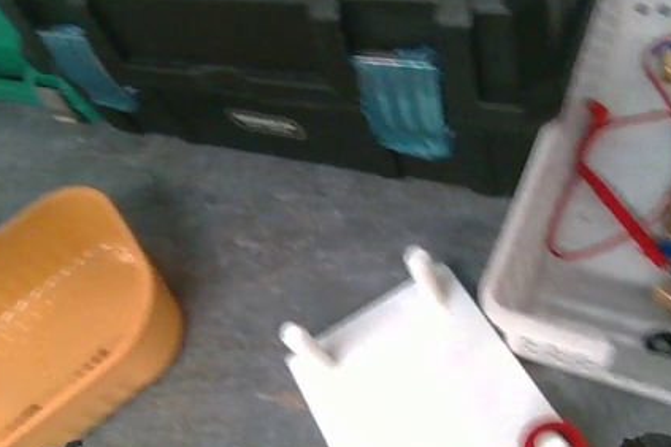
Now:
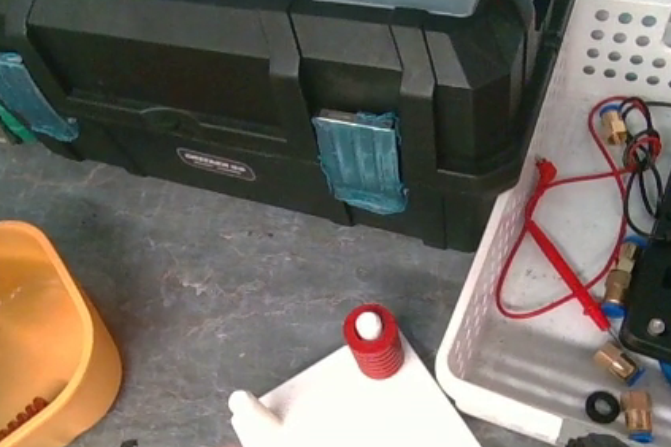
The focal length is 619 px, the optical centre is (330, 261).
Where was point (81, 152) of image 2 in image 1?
[141, 125]
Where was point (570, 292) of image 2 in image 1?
[626, 233]
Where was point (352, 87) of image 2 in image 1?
[391, 25]
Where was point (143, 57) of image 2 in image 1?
[191, 15]
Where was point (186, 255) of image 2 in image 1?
[241, 217]
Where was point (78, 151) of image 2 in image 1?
[137, 123]
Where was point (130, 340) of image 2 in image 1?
[190, 297]
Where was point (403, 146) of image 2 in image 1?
[445, 82]
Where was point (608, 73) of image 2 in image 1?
[662, 10]
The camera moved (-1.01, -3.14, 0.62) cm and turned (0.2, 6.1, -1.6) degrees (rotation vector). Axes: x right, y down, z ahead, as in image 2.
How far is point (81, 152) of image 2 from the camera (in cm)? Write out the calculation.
Match in image 1: (141, 125)
Lens distortion: small
With the camera's turn undone = (141, 125) rotated by (-0.2, -6.1, 1.6) degrees = (71, 116)
Disparity in y = 116 - 152 = -36 px
Pixels from centre = 116 - 261 = -145 px
Depth = (focal length * move down - pixels from centre * move ahead) / disparity = (619 * (-3.14) - (-145) * 0.62) / (-36) = (-1943.66 - (-89.9)) / (-36) = -1853.76 / (-36) = 51.5 cm
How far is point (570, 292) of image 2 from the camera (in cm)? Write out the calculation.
Match in image 1: (626, 233)
Lens distortion: small
With the camera's turn undone = (626, 233) rotated by (-0.2, -6.1, 1.6) degrees = (549, 243)
Disparity in y = 243 - 292 = -49 px
Pixels from centre = 243 - 261 = -18 px
Depth = (focal length * move down - pixels from centre * move ahead) / disparity = (619 * (-3.14) - (-18) * 0.62) / (-49) = (-1943.66 - (-11.16)) / (-49) = -1932.5 / (-49) = 39.4 cm
